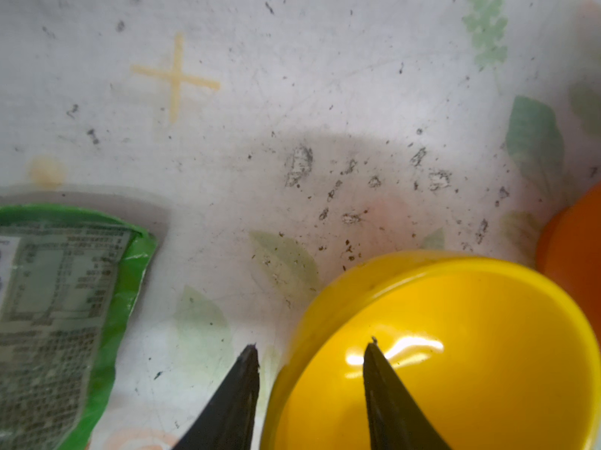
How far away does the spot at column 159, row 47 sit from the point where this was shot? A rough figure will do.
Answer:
4 inches
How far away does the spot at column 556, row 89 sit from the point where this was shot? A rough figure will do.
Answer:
5 inches
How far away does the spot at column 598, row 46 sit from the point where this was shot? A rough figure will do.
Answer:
5 inches
